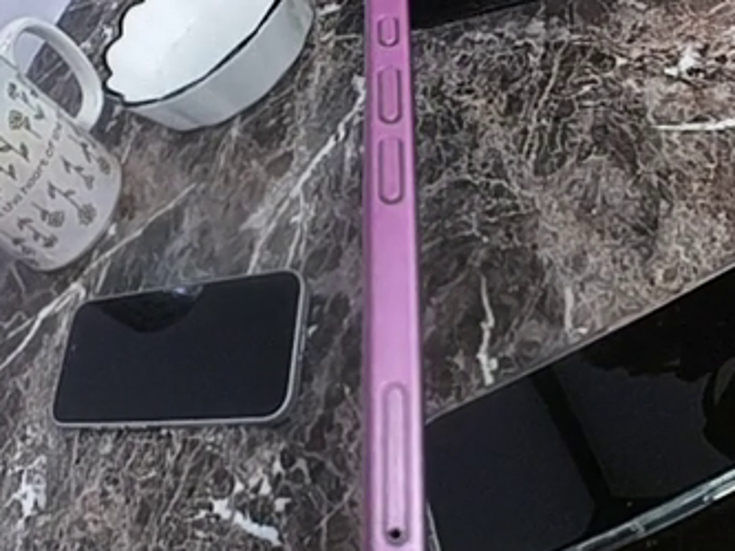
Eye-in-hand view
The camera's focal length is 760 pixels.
Depth to the point at (603, 510), please. Report lengths in cm.
Answer: 21.4
At what distance from the camera does the point at (217, 250) appear in cm?
Answer: 37.6
Checking: how far is the point at (199, 285) from my camera right now in cm?
Answer: 36.0
Now find how far the point at (166, 201) is from the point at (252, 201). Report lengths in cm.
Answer: 6.4
closest to cam between the point at (87, 391) and the point at (515, 314)?
Answer: point at (515, 314)
